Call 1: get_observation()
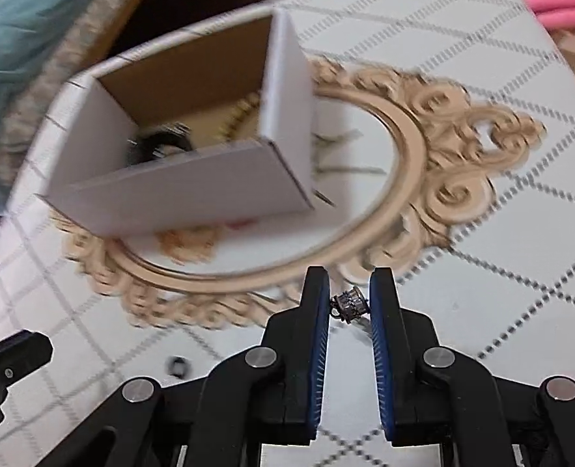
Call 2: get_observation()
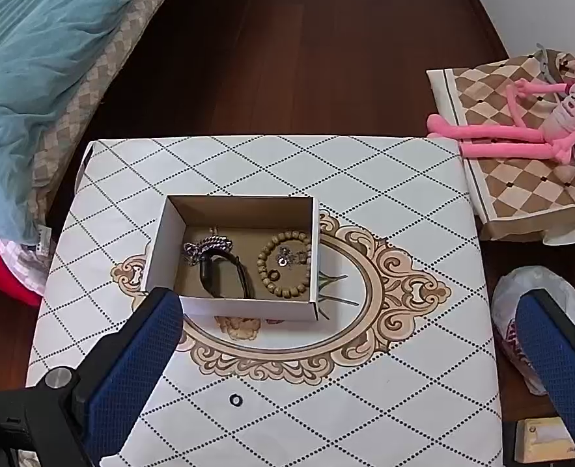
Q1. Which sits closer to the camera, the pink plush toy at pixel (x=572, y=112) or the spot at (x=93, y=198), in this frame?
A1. the spot at (x=93, y=198)

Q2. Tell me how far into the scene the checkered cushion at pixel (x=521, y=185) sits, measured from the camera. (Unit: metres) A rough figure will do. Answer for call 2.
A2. around 0.74 m

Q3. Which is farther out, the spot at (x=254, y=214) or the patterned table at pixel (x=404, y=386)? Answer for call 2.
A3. the spot at (x=254, y=214)

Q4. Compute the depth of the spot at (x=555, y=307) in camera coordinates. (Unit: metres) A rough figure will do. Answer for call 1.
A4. around 0.17 m

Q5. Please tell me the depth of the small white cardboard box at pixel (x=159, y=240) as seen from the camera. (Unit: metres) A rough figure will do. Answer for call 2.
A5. around 0.44 m

